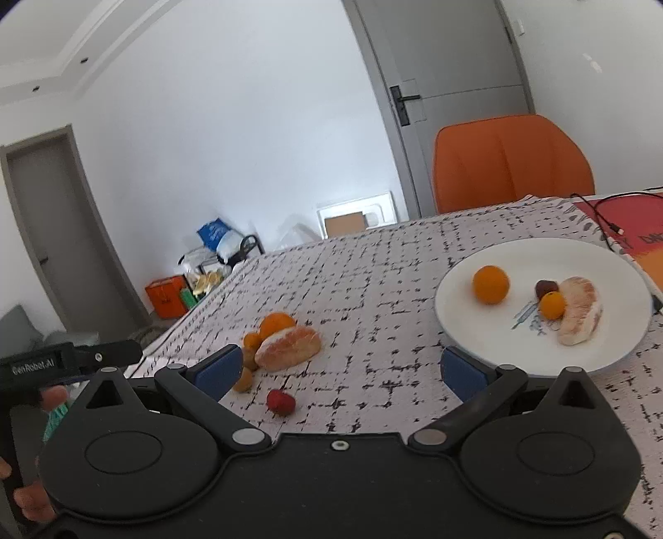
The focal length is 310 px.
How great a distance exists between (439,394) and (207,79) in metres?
2.155

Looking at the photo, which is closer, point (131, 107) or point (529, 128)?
point (529, 128)

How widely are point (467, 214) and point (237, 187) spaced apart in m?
1.739

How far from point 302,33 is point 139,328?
272.7 centimetres

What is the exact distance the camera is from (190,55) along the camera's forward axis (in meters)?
1.516

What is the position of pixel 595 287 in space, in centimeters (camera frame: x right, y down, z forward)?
(23.3, 1.2, 21.2)

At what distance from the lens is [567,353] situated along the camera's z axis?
0.630ft

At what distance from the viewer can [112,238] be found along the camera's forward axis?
7.463 ft

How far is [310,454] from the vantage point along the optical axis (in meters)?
0.053

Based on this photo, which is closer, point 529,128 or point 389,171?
point 529,128

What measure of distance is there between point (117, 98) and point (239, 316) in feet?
8.477

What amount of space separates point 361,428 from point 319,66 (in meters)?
1.801

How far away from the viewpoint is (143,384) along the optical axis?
77 millimetres

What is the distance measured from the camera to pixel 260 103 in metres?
1.628

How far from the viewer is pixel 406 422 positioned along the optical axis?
0.202 meters

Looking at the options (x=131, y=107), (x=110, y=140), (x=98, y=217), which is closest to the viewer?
(x=131, y=107)

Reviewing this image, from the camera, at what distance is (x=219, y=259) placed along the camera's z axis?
2030mm

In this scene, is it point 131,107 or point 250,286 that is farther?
point 131,107

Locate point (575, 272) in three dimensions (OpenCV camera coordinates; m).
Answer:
(0.242, -0.002, 0.252)

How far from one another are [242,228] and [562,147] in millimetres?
1923

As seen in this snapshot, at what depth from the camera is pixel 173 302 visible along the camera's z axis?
228.7 cm

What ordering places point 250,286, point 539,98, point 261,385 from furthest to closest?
1. point 539,98
2. point 250,286
3. point 261,385

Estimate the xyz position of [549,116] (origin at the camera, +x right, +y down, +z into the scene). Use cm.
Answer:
(105.8, -79.9, 114.9)
